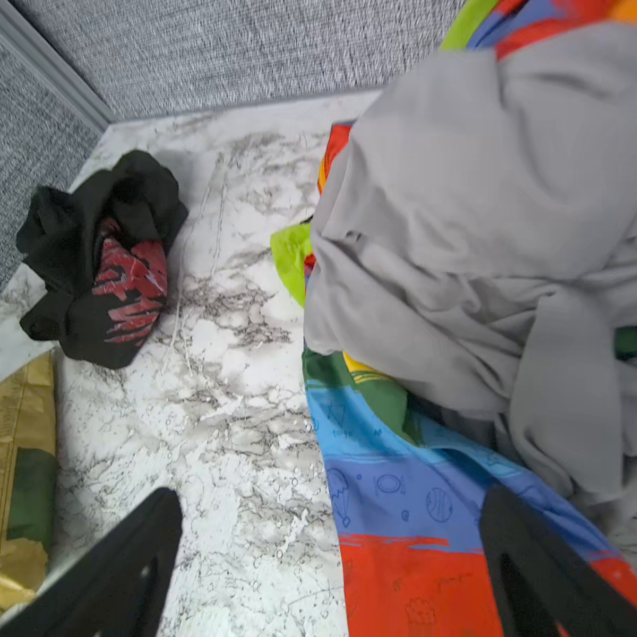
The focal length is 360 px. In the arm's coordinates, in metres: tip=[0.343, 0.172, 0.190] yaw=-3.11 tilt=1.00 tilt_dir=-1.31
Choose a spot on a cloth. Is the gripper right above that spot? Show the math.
Cloth: pixel (96, 235)
Where the gripper would land: (417, 509)
Gap right in the image ≈ -0.302 m
Gap up in the image ≈ 0.249 m
Image right, in the arm's axes = (cos(yaw), sin(yaw)) = (cos(-3.11), sin(-3.11)) = (-1.000, -0.032)
Image up, in the arm's axes = (-sin(yaw), cos(yaw)) = (0.032, -1.000)
Move = gap right × image right + gap up × image up = -0.302 × (-1.000, -0.032) + 0.249 × (0.032, -1.000) = (0.310, -0.239) m
Goal = tip + move = (0.343, 0.172) + (0.310, -0.239) = (0.653, -0.067) m
Distance to move = √(0.310² + (-0.239)²) = 0.391 m
Lined up (within 0.02 m)? 0.391 ≥ 0.02, so no
